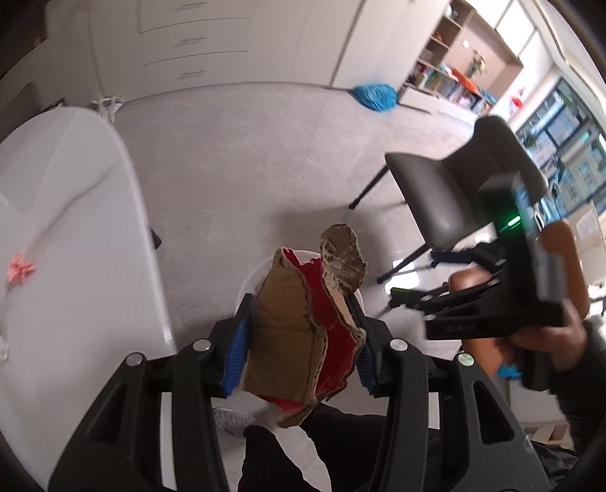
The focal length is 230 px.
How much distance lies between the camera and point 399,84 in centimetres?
180.4

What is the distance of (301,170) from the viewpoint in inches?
49.40

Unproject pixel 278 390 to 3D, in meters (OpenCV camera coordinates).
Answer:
(-0.010, 0.070, 0.099)

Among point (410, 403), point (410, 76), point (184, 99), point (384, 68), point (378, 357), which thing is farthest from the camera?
point (410, 76)

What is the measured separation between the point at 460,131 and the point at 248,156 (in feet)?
9.698

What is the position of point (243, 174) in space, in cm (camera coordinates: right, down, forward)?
(-29.1, -37.5, 115.5)

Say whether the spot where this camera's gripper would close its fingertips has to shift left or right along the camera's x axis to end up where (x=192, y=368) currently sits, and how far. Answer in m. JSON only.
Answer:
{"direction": "left", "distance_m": 0.035}

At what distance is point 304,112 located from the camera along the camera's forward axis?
1.526 metres

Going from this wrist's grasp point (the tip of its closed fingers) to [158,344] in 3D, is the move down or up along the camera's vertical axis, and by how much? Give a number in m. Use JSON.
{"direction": "down", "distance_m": 0.042}

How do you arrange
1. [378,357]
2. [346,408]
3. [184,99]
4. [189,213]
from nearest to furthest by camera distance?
[378,357], [346,408], [189,213], [184,99]

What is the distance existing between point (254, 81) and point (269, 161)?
0.953 m

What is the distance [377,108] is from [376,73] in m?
0.380

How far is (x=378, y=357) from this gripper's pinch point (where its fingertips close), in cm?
6.2

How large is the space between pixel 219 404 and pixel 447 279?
4.457 feet

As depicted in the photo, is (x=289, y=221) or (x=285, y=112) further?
(x=285, y=112)

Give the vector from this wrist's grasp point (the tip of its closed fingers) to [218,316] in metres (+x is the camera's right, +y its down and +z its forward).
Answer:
(-0.313, 0.234, 0.714)

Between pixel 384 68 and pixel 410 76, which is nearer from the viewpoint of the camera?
pixel 384 68

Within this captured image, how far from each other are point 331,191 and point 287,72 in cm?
120.0

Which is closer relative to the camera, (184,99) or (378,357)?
(378,357)

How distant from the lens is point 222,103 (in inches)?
54.85

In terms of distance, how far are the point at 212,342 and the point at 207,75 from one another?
6.469ft

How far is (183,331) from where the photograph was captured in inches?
30.78

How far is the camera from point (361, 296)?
1017 millimetres

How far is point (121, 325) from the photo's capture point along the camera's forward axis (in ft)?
0.472

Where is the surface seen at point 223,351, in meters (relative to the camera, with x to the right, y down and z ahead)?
(-0.028, 0.039, 0.078)

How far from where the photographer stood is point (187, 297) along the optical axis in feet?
2.760

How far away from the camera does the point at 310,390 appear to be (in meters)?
0.093
